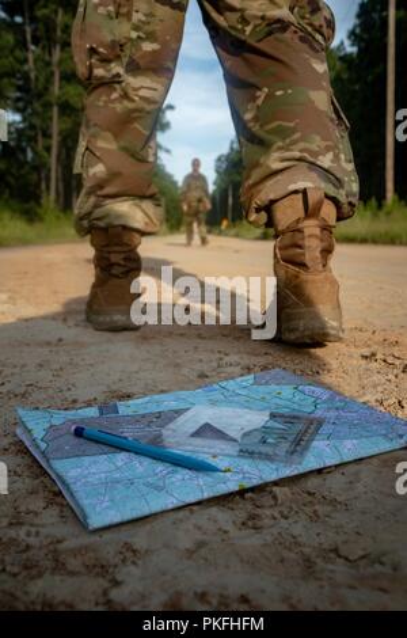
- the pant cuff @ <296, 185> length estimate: 16 cm
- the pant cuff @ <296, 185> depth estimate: 116 cm
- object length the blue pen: 15 cm
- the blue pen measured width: 1 cm
